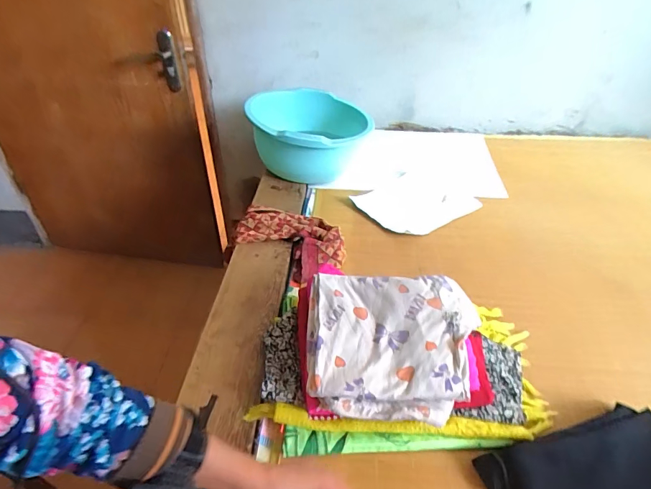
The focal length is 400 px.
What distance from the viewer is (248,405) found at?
2.091ft

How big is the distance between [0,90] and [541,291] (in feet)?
6.179

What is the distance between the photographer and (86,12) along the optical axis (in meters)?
1.267

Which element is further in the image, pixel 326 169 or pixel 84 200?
pixel 84 200

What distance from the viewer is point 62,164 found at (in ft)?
5.338

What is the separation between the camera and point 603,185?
44.36 inches

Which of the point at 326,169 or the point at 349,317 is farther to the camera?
the point at 326,169

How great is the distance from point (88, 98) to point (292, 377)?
52.68 inches

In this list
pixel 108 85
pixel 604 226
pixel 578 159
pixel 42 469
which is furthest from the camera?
pixel 108 85

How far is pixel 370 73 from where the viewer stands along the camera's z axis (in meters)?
1.314

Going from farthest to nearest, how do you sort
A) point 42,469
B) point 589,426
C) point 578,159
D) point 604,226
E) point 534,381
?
point 578,159
point 604,226
point 534,381
point 589,426
point 42,469

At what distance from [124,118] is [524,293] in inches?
56.05

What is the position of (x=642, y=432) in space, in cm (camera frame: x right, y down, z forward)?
(46.8, 27.8, 59.3)

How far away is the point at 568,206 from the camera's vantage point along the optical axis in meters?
1.074

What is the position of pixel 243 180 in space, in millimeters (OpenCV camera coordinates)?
(-332, -259, 1617)

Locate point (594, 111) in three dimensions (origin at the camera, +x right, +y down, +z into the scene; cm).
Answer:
(90.2, -44.4, 134.3)

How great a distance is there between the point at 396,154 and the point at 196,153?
2.589ft

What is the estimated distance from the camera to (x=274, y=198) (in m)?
1.145

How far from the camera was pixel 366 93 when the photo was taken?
133.2 centimetres

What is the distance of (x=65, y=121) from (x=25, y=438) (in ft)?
5.059

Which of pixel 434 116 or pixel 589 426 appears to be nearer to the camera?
pixel 589 426

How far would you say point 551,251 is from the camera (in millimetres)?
978

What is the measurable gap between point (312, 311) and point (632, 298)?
2.280ft
